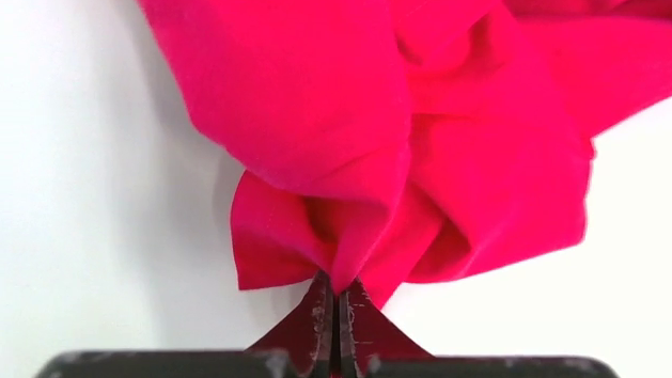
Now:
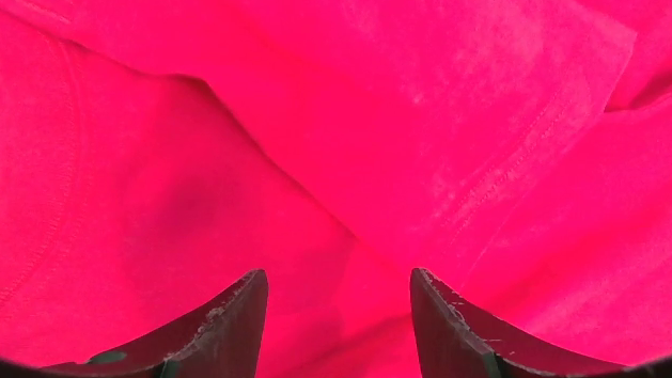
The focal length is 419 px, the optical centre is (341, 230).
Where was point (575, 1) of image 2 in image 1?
out of view
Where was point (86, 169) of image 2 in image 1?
out of view
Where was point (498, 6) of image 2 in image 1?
out of view
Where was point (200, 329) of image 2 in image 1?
on the gripper
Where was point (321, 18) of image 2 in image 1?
out of view
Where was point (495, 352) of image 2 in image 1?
on the gripper
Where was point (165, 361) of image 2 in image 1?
on the gripper
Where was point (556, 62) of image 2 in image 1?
out of view
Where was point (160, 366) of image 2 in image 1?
on the gripper
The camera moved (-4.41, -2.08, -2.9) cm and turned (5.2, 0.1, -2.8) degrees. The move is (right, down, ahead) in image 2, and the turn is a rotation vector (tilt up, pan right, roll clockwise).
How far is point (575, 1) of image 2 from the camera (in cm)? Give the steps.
In image 1: out of view, so can't triangulate
Estimated depth ≈ 18.8 cm
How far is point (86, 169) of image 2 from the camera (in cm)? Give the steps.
In image 1: out of view, so can't triangulate
Estimated depth ≈ 15.5 cm
